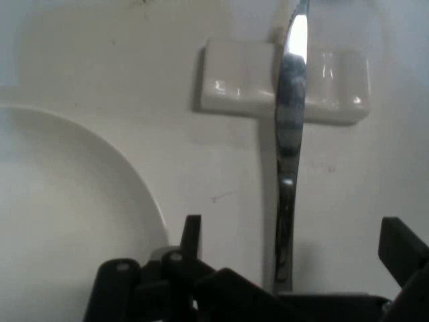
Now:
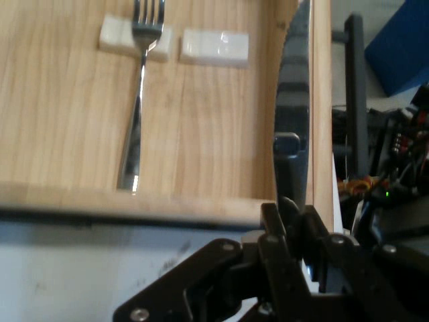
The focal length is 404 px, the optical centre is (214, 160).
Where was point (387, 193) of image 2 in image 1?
out of view
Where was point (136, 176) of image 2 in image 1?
out of view
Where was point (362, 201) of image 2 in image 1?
out of view
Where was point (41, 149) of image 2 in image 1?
out of view
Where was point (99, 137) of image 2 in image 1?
out of view
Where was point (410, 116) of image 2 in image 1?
out of view
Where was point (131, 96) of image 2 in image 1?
out of view
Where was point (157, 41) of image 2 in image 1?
out of view
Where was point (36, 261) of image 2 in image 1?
out of view
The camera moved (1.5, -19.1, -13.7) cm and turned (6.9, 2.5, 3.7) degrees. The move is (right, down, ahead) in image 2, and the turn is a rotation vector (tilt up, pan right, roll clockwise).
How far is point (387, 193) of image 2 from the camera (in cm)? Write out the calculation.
Match in image 1: out of view, so can't triangulate
Estimated depth ~ 72.9 cm
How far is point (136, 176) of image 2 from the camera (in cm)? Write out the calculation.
Match in image 1: out of view, so can't triangulate
Estimated depth ~ 41.8 cm
